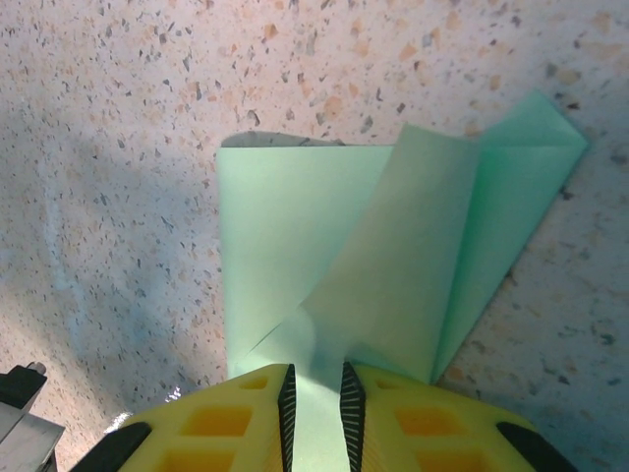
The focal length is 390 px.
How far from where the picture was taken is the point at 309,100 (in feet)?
0.279

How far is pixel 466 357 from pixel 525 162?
3.8cm

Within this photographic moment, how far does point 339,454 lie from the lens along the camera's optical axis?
0.329 ft

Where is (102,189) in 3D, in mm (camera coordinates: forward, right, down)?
(145, -81, -19)

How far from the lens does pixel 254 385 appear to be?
0.258ft

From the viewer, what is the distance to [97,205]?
14.9cm

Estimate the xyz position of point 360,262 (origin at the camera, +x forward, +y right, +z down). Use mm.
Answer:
(84, 10, 5)

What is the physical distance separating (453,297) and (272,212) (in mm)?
47

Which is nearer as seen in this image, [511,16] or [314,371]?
[511,16]

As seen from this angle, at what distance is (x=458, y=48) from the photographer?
66mm

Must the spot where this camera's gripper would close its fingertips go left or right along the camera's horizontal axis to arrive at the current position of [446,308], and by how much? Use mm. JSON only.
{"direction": "right", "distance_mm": 24}

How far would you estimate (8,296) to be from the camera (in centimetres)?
24.0

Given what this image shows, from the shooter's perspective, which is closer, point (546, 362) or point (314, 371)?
point (546, 362)

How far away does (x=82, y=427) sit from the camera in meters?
0.210

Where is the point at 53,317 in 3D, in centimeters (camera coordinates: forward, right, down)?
(20.2, -13.9, 4.1)

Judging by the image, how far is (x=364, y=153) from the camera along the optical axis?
0.260ft

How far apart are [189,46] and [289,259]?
0.064 meters

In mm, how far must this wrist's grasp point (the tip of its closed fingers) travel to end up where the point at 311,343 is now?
10

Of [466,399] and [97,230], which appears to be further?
[97,230]

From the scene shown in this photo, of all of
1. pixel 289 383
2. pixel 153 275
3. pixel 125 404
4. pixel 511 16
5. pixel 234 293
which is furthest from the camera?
pixel 125 404

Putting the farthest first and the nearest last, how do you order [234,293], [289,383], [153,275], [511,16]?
[153,275] > [234,293] > [289,383] > [511,16]

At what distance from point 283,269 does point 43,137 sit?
140 millimetres

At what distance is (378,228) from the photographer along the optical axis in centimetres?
8.0

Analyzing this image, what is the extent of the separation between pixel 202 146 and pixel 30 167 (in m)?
0.126

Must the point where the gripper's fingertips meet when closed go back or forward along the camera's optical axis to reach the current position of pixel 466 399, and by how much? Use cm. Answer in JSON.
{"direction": "back", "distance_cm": 2.3}

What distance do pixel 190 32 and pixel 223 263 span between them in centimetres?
6.3

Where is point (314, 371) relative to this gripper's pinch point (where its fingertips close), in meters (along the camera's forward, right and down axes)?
(0.006, -0.002, -0.001)
